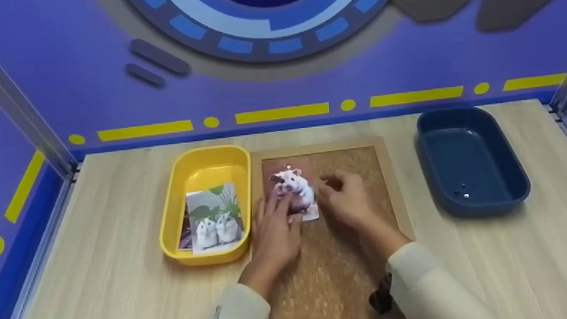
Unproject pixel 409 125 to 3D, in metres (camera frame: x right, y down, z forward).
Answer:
(0.296, -0.080, 0.893)

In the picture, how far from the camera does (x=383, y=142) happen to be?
2.834 feet

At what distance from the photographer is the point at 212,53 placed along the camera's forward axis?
0.755m

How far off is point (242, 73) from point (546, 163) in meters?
0.670

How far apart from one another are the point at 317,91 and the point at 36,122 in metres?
0.607

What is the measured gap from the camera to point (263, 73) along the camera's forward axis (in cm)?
80.7

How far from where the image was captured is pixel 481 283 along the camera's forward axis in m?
0.676

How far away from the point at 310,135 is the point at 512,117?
47.7cm

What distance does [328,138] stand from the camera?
89.1 cm

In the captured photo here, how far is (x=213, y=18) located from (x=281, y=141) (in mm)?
328

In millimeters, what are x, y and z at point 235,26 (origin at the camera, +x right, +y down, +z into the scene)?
(-91, -253, 712)

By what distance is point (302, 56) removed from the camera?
778 millimetres

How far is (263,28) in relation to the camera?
28.35 inches

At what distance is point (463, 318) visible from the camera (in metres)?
0.489

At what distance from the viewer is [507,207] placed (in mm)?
749

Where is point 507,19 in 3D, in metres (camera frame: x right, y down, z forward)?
(0.449, -0.281, 0.736)

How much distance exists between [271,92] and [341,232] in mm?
332
